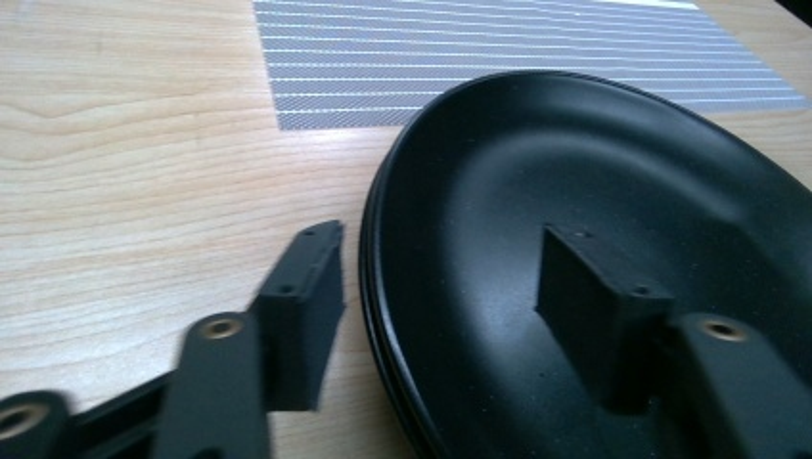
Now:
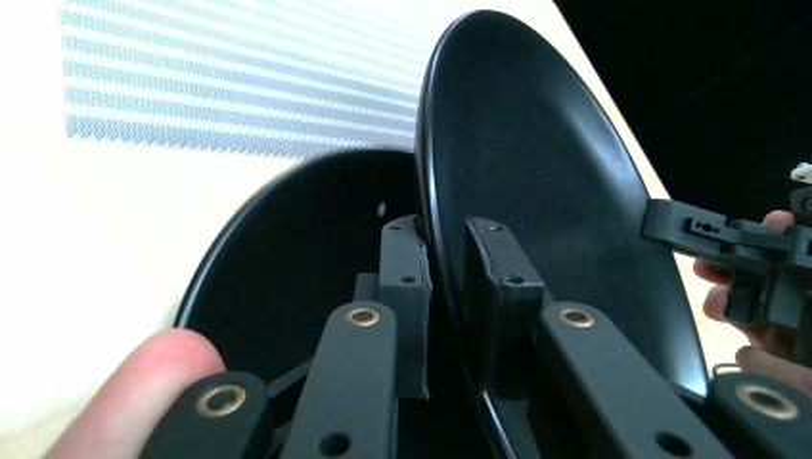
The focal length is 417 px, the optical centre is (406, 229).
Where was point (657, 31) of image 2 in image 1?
out of view
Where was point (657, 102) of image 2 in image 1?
out of view
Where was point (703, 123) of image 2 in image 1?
out of view
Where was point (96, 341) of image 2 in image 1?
hidden
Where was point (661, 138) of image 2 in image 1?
out of view
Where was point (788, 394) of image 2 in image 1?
on the gripper
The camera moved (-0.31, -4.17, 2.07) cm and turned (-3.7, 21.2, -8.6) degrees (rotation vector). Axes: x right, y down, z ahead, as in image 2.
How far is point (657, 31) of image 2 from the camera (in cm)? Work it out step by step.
In image 1: out of view, so can't triangulate
Depth by eye ≈ 110.9 cm
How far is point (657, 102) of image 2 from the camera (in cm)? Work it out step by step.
In image 1: out of view, so can't triangulate
Depth by eye ≈ 114.2 cm
